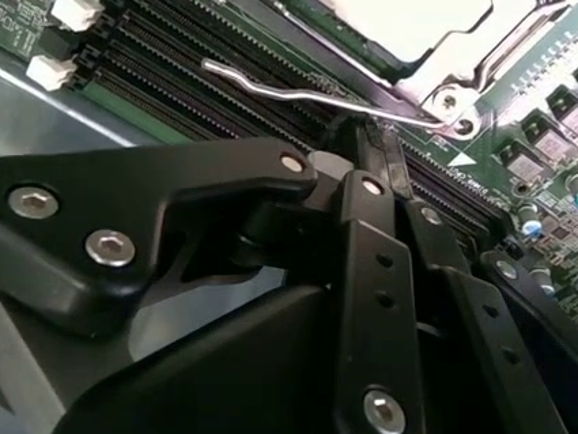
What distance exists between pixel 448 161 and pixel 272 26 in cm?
7.0

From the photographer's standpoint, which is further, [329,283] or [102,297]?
[329,283]

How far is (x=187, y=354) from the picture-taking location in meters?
0.071

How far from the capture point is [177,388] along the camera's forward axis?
6.6 centimetres

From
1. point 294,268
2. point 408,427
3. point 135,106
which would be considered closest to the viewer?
point 408,427

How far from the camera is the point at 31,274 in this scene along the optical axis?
72 millimetres

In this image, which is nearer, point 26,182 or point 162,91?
point 26,182

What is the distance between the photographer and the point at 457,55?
139mm

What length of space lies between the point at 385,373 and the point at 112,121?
0.128m

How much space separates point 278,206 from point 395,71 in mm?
63

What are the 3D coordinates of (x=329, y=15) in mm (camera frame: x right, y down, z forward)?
(11, -53, 138)

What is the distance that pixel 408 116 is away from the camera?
0.158 meters

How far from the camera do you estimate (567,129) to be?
15.3 centimetres

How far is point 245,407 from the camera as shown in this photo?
0.068 metres

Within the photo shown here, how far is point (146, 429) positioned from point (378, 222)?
0.063 metres

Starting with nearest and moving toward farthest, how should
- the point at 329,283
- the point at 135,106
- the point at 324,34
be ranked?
the point at 329,283, the point at 324,34, the point at 135,106

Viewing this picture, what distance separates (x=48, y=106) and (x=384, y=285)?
0.397ft

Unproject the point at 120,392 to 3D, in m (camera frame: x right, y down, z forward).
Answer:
(-0.019, 0.020, 0.063)

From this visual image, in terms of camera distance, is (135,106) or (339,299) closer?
(339,299)

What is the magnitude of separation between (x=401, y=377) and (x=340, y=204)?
0.046 meters

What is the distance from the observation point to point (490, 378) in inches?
3.10

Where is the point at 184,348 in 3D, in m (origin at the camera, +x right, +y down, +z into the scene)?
(-0.013, 0.017, 0.072)

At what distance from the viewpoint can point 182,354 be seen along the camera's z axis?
7.1 cm
